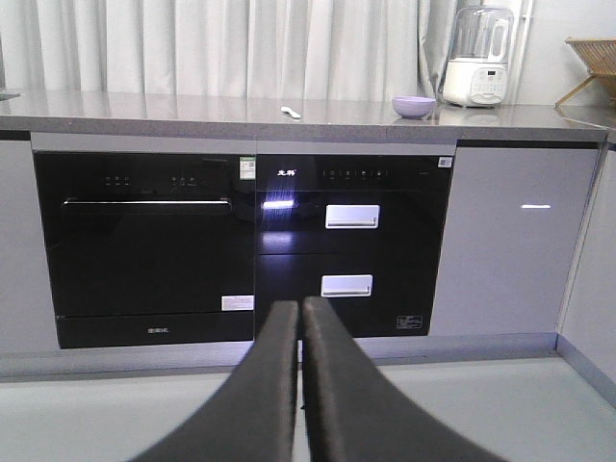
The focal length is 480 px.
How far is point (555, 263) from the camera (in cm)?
156.7
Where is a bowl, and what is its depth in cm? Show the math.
Location: (409, 106)
Edges: (394, 107), (434, 107)
Size in the image = 434 - 394 = 40 px
Actual size ≈ 12.4 cm
Depth = focal length · actual size / size in the image = 480 · 12.4 / 40 = 148.8 cm
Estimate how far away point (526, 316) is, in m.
1.634
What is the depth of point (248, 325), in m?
1.521
